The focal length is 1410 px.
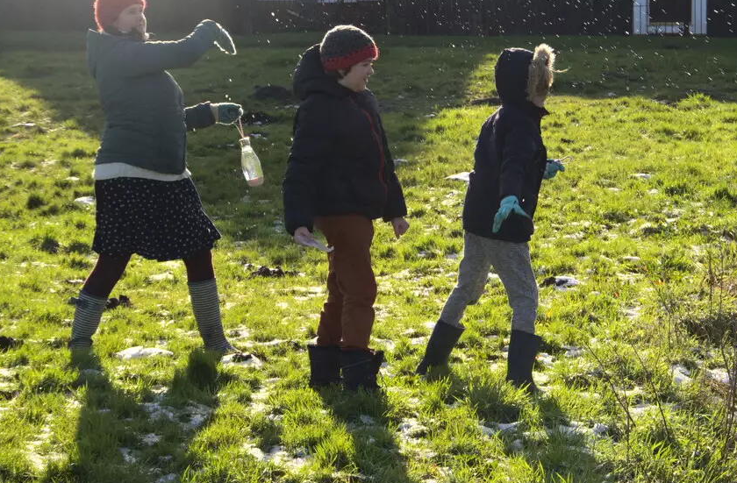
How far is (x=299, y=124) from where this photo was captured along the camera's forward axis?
257 inches

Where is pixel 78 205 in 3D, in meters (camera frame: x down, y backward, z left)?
(-0.30, -11.92, 2.38)

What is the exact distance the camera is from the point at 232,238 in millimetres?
10634

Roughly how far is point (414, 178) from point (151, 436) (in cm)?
681

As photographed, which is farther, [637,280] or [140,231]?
[637,280]

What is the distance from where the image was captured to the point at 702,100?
56.7 feet

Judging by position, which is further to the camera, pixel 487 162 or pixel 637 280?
pixel 637 280

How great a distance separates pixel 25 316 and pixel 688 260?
4.30m

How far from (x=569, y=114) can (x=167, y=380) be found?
10.3m

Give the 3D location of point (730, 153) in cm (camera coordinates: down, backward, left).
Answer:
(-84, -1341, -349)

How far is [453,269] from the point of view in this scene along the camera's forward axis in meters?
9.56

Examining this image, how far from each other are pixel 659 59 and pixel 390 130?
847cm

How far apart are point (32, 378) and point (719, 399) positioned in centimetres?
330

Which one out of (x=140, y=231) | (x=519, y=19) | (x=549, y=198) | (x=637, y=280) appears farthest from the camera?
(x=519, y=19)

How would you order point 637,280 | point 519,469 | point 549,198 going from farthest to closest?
point 549,198, point 637,280, point 519,469

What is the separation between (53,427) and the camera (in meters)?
6.22

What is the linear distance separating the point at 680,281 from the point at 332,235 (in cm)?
322

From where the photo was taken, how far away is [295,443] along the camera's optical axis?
6.03 meters

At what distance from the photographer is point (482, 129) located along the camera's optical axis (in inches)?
267

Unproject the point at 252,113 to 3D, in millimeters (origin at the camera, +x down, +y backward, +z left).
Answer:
(-1459, -16202, 1315)

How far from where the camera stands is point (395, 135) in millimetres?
14971

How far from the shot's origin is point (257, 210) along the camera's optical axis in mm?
11604
